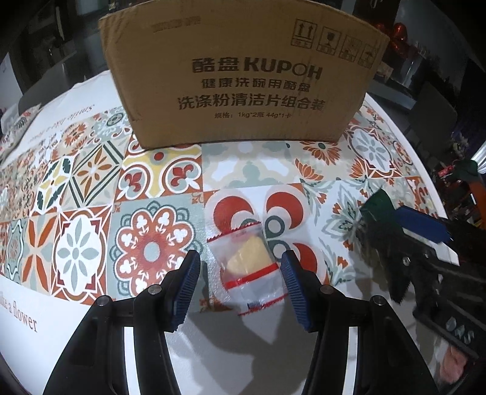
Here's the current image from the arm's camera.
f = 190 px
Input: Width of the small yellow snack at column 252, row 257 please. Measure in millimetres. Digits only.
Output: 20
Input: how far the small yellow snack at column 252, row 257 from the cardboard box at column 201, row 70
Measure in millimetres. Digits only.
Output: 144
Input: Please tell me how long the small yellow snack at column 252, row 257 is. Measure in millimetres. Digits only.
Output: 32
